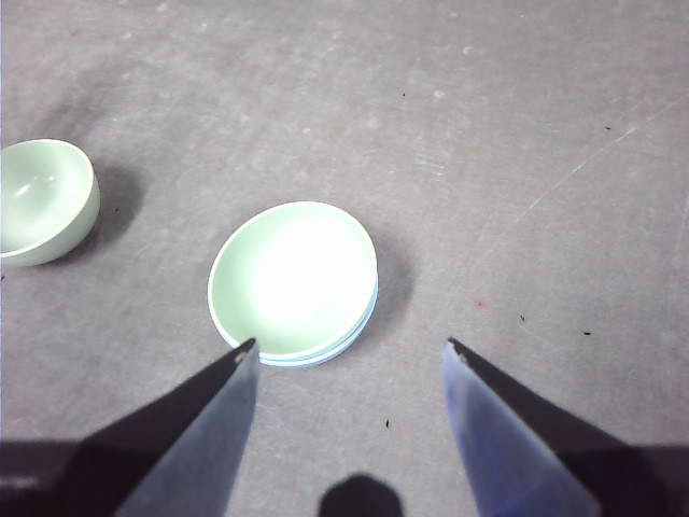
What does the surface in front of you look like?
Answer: It is a plain grey surface with some scratches and small dark specks.
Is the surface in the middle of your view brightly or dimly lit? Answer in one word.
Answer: Brightly
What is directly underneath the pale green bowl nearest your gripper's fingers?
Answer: A light blue bowl
Depth to the spot at (392, 56), please. I need it in metres. Use a full sentence.
Answer: The camera is separated from the spot at (392, 56) by 0.595 meters.
How much distance separates the camera from the lone green bowl @ (42, 199) (metres)? Use a full sentence.
Answer: The camera sees the lone green bowl @ (42, 199) at a depth of 0.494 meters.
I'm checking: the spot at (528, 115) further than 0.3 meters from the camera? Return a boolean.
Answer: true
